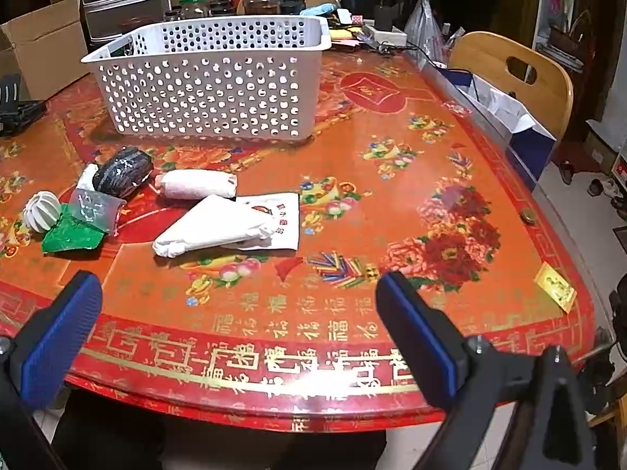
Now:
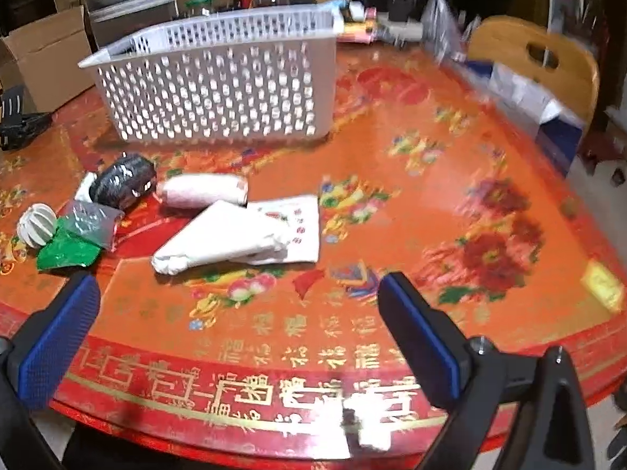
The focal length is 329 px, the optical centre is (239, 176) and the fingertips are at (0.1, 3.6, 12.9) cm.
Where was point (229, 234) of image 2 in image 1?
[221, 224]
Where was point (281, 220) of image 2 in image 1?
[266, 213]
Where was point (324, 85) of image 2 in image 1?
[309, 93]
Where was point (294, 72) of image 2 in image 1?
[283, 80]
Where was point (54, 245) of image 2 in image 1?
[58, 230]
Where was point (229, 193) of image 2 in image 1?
[221, 188]
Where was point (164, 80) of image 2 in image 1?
[162, 80]
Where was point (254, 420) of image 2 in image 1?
[244, 382]
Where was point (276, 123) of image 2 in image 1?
[264, 125]
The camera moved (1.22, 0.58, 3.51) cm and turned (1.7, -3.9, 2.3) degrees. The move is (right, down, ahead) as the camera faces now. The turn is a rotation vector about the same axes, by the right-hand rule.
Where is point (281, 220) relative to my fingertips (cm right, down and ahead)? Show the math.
Same point in image 1: (266, 213)
Lens distortion: too large to triangulate
Estimated depth ≈ 24.9 cm
Right of the camera = (x − centre x) × depth ÷ focal length = (281 − 239) × 24.9 ÷ 329 = 3.2 cm
Down from the camera = (y − centre y) × depth ÷ focal length = (220 − 176) × 24.9 ÷ 329 = 3.3 cm
Offset = (right, down, depth) − fingertips = (3.2, 3.3, 24.9) − (0.1, 3.6, 12.9) = (3.1, -0.3, 12.0) cm
Would the fingertips close on that exact spot? no
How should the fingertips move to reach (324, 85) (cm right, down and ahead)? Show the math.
Same point in image 1: (309, 93)
Lens distortion: too large to triangulate
Estimated depth ≈ 29.9 cm
Right of the camera ≈ 8.1 cm
Down from the camera ≈ -8.7 cm
Offset = (right, down, depth) − fingertips = (8.1, -8.7, 29.9) − (0.1, 3.6, 12.9) = (8.0, -12.3, 17.0) cm
Would the fingertips close on that exact spot? no
